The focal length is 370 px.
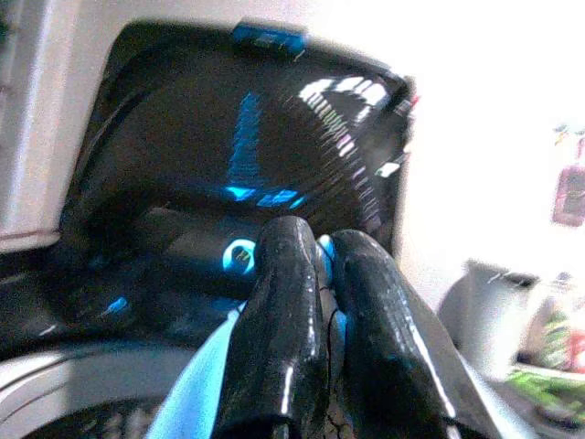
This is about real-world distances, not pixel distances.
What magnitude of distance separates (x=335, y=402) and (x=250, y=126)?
485 mm

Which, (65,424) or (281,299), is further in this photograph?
(65,424)

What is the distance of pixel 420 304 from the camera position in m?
0.065

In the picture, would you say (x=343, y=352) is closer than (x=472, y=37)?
Yes

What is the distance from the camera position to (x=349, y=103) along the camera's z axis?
0.526m

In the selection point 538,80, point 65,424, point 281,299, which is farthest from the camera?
point 538,80

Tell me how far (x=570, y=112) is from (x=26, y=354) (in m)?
1.205

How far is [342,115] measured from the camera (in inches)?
20.52

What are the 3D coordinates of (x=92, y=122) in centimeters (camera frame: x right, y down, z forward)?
(-29.0, -13.6, 54.5)

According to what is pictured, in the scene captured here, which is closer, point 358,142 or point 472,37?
point 358,142

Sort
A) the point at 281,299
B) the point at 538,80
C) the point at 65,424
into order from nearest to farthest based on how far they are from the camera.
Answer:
the point at 281,299 < the point at 65,424 < the point at 538,80

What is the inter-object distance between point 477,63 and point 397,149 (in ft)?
1.946

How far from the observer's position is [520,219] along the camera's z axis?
915mm

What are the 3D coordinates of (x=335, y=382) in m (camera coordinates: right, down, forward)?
(0.008, 0.030, 0.066)

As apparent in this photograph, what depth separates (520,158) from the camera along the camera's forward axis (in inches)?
36.37

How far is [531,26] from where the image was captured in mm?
941

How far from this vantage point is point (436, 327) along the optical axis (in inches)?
2.44

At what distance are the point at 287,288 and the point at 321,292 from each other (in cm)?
1.4

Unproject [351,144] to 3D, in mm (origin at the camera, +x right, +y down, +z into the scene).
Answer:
(86, -98, 516)

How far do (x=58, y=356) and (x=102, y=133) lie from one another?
0.306 m

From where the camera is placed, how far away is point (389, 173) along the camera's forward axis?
0.531m

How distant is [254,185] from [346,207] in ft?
0.432

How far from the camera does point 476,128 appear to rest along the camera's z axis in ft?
3.064
